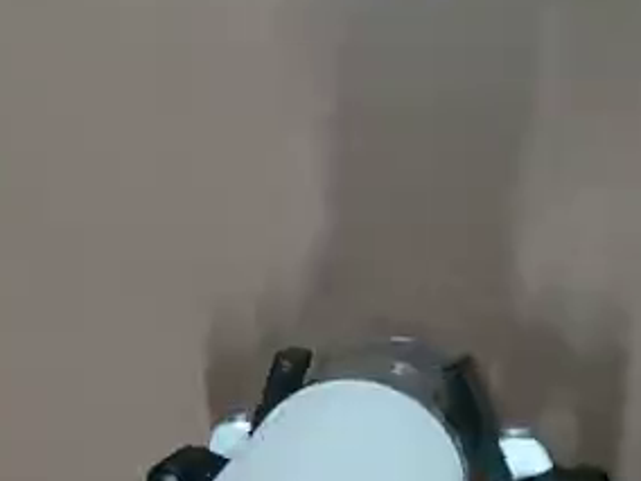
* **the spot at (x=323, y=434) distance from lens:** 18.0cm.
* **the spot at (x=129, y=380) distance from viewpoint:** 31.8cm.
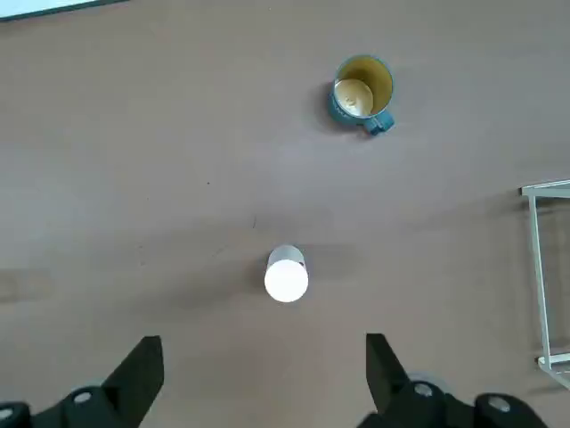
* **the lid at (x=285, y=274) distance from lens:** 43.9cm.
* **the spot at (x=24, y=349) distance from viewpoint:** 58.2cm.
